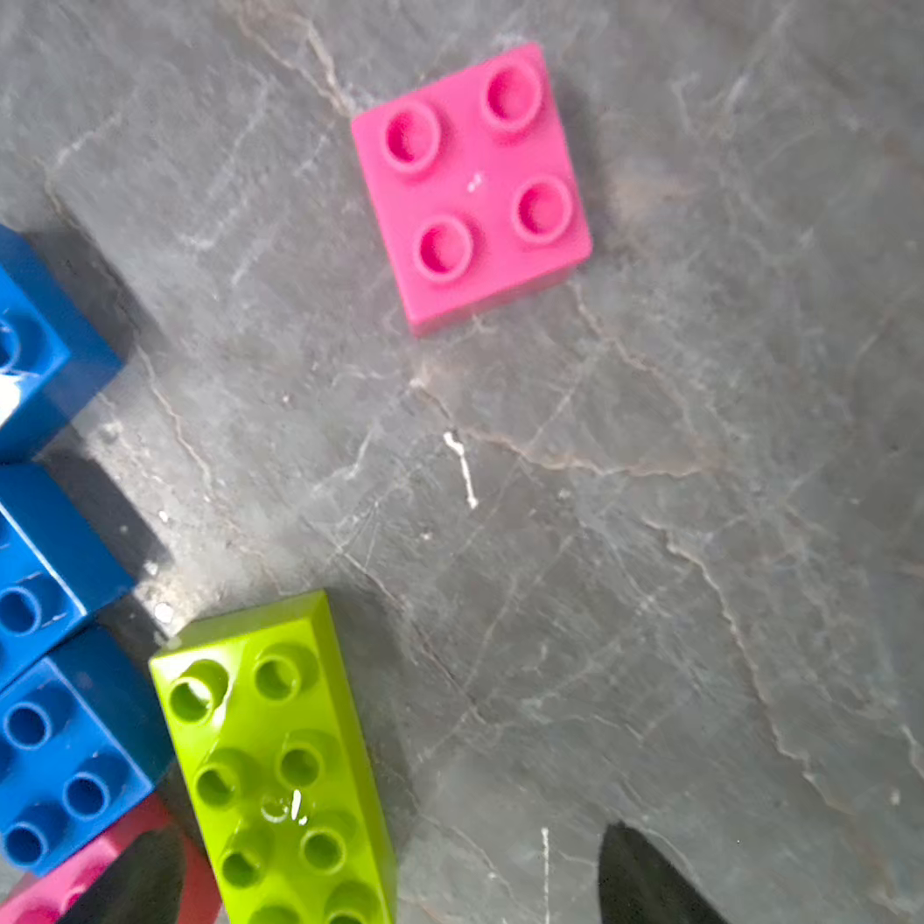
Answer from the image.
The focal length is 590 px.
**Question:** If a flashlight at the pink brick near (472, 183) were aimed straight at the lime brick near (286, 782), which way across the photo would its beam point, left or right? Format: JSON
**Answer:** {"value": "left"}

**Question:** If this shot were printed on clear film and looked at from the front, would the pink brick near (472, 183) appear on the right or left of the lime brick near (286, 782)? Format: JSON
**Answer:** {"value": "right"}

